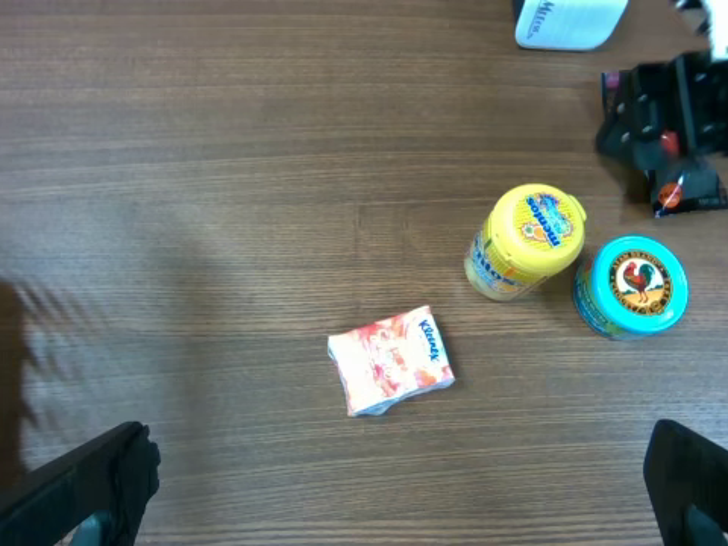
From the fingertips, the distance to the container near 527,243 comes to 209 mm.
